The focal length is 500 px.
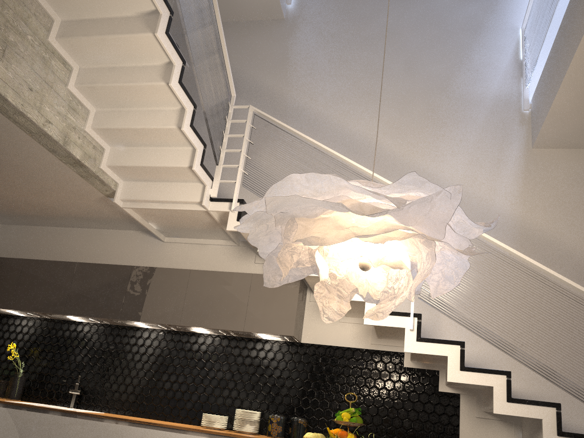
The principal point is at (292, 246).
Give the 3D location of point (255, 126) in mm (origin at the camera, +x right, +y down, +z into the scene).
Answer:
(-318, -1036, 4363)

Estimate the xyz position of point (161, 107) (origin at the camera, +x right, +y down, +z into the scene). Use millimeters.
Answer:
(-998, -1066, 3866)

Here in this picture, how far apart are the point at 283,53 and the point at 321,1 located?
2.67ft

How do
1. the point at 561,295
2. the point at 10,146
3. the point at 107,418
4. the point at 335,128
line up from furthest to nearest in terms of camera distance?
1. the point at 335,128
2. the point at 107,418
3. the point at 10,146
4. the point at 561,295

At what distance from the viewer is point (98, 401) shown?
189 inches

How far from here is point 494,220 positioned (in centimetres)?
195

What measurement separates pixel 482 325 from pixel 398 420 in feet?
4.11

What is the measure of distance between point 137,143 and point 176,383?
220 cm

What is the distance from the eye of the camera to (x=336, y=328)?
15.0 feet

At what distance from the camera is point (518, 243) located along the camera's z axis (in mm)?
4511

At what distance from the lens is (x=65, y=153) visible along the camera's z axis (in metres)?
3.80

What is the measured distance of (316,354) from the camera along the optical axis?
4.52 meters

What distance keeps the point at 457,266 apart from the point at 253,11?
486 centimetres

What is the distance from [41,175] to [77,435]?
217 centimetres

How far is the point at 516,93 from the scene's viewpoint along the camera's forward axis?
501 cm

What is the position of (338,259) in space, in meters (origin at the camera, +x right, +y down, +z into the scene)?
(0.20, 0.05, 2.19)

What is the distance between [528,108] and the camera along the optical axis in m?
4.90

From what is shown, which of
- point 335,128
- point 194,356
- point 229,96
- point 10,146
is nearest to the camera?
point 10,146

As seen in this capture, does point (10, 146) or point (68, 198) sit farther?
point (68, 198)

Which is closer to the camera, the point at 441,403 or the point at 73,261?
the point at 441,403

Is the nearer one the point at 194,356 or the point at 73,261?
the point at 194,356

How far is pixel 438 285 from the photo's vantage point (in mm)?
2229

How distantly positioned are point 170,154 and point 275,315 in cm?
161
